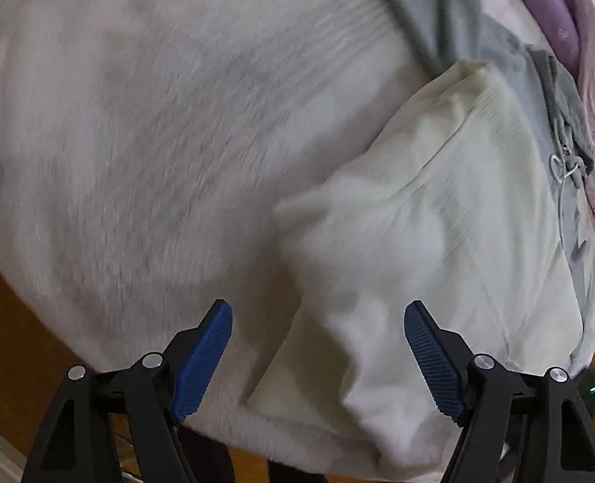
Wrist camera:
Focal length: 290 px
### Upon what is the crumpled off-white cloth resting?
On a light grey padded surface

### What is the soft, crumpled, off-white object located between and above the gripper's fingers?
It is a piece of off-white fabric that appears to be a garment.

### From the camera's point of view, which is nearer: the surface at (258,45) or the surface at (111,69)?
the surface at (111,69)

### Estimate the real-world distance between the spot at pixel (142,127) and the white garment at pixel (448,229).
about 18.4 centimetres

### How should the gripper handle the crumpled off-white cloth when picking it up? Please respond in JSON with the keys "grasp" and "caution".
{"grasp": "Pinch a raised fold of the cloth between the two fingers and lift slowly.", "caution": "Avoid catching the surface underneath or pulling on neighbouring fabric."}

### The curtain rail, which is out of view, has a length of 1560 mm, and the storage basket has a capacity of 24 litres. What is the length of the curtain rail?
The length of the curtain rail is 1560 mm.

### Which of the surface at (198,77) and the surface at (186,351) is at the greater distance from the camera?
the surface at (198,77)

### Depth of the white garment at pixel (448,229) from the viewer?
about 15.8 centimetres

